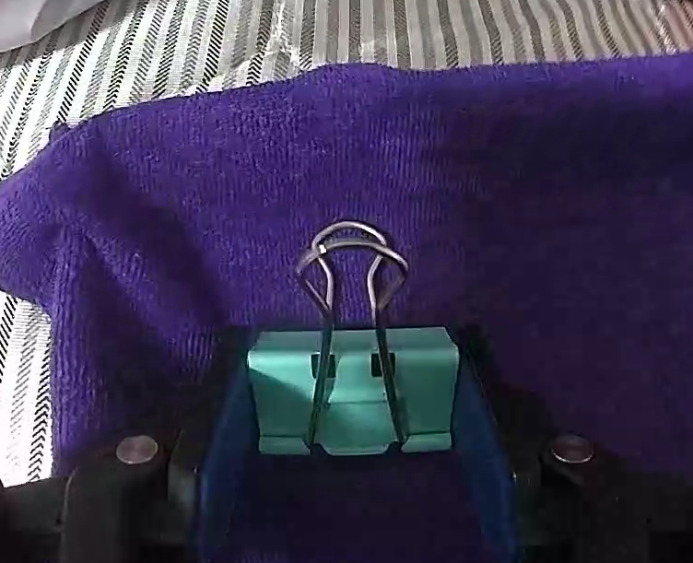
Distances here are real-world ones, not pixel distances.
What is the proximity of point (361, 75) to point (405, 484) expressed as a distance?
0.301ft

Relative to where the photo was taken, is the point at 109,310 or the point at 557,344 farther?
the point at 557,344

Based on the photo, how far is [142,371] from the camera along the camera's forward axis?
0.356 ft

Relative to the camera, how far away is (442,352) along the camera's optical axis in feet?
0.36

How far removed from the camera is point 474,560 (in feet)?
0.37

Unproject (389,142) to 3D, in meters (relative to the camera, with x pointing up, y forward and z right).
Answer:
(0.031, 0.125, 0.010)

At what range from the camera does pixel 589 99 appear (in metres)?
0.13

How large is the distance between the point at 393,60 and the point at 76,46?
0.11 meters

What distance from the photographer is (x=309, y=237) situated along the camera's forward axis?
131 mm

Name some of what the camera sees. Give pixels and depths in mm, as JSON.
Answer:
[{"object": "purple towel", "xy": [639, 250], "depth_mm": 140}]

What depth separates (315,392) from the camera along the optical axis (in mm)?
111

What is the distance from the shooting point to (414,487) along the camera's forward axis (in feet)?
0.39

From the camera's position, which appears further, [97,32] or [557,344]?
[97,32]

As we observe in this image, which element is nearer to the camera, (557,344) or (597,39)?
(557,344)

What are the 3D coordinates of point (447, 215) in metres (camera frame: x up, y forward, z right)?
(0.016, 0.136, 0.025)

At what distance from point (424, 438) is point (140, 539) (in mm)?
65

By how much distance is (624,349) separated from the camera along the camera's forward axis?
0.430 feet
